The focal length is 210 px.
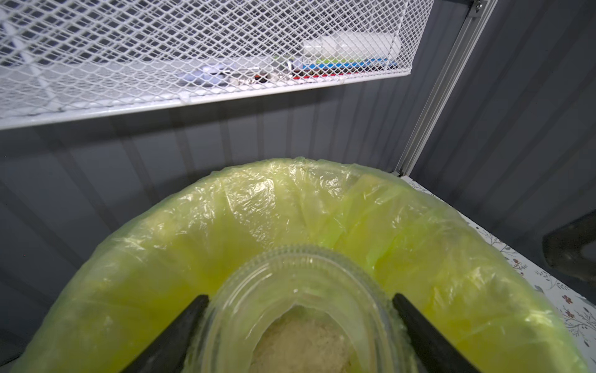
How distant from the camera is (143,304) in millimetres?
134

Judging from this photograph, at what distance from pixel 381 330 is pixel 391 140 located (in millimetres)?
619

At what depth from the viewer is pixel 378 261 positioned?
193 mm

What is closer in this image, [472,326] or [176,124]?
[472,326]

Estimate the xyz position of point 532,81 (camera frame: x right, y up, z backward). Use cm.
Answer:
(49.8, 20.9, -44.3)

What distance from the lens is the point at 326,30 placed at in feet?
0.743

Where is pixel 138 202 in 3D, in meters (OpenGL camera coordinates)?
(-0.222, -0.021, -0.293)

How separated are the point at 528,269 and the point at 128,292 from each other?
738mm

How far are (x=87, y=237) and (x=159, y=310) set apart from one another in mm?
230

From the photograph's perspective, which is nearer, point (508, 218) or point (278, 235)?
point (278, 235)

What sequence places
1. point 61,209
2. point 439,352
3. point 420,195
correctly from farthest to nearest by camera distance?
point 61,209 → point 420,195 → point 439,352

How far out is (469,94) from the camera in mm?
539

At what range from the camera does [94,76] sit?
4.51 inches

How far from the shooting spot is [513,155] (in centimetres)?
50.1

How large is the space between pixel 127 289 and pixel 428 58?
0.642m

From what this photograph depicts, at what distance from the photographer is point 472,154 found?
570mm

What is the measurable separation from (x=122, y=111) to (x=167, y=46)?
0.047 meters

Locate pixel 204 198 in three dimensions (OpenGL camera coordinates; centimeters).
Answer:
(-7.6, -0.9, -17.2)

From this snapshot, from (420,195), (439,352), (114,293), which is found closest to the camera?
(439,352)

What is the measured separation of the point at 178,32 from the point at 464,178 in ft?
2.394

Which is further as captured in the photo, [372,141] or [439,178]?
[439,178]

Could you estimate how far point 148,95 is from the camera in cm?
12.5

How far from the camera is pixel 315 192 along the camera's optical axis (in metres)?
0.203
